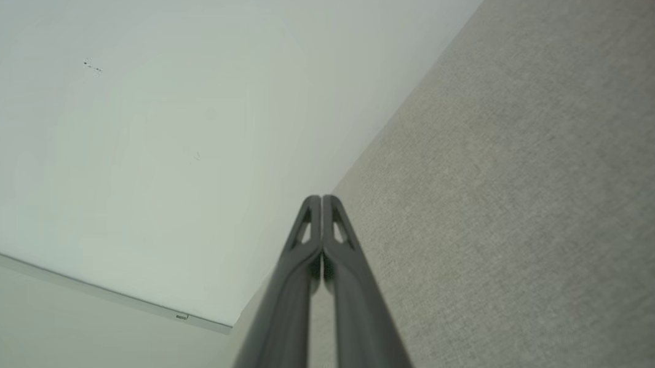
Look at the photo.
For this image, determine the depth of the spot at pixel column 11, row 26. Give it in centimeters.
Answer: Depth: 52.6 centimeters.
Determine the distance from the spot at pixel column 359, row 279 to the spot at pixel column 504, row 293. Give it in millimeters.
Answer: The distance is about 144 millimeters.
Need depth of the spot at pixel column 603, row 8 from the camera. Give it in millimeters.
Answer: About 198 millimeters.
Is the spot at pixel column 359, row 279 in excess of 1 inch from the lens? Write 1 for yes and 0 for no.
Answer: 1
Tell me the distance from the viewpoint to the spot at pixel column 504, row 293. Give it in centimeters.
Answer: 17.4 centimeters from the camera.
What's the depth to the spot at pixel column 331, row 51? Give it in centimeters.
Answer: 56.1 centimeters.
